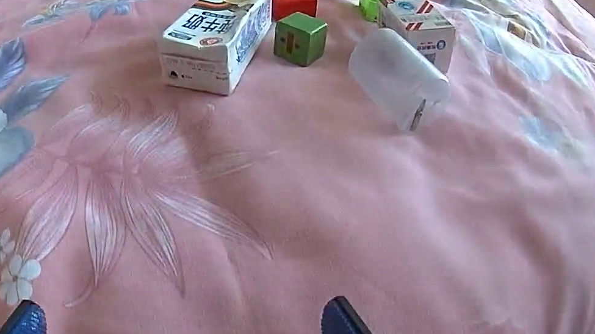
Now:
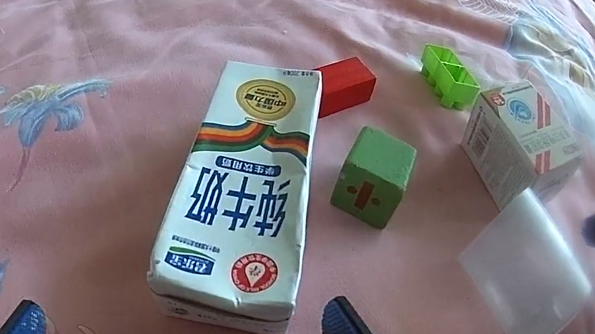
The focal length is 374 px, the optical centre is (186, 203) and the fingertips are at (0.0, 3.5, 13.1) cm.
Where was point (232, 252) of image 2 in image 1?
[201, 36]
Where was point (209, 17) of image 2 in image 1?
out of view
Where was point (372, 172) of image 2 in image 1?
[292, 25]
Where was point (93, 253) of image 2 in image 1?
[127, 65]
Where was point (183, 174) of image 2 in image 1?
[184, 15]
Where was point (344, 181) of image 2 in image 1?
[278, 35]
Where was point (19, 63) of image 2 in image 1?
out of view
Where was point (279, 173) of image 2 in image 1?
[234, 17]
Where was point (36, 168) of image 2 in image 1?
[98, 33]
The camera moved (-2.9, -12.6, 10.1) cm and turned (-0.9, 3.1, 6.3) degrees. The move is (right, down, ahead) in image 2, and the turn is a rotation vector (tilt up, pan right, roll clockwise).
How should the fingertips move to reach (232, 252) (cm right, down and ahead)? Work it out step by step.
Match in image 1: (201, 36)
Lens distortion: too large to triangulate
Depth: about 12.0 cm
Right of the camera = (x - centre x) * depth / focal length = (232 - 186) * 12.0 / 374 = 1.5 cm
Down from the camera = (y - centre y) * depth / focal length = (252 - 203) * 12.0 / 374 = 1.6 cm
Offset = (right, down, depth) - fingertips = (1.5, 1.6, 12.0) - (0.0, 3.5, 13.1) = (1.5, -1.9, -1.1) cm
Between the fingers? no
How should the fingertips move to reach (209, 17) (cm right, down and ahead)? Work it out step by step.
Match in image 1: out of view, so can't triangulate
Depth: about 25.5 cm
Right of the camera: about 1.7 cm
Down from the camera: about -14.0 cm
Offset = (right, down, depth) - fingertips = (1.7, -14.0, 25.5) - (0.0, 3.5, 13.1) = (1.7, -17.5, 12.4) cm
Between the fingers? no
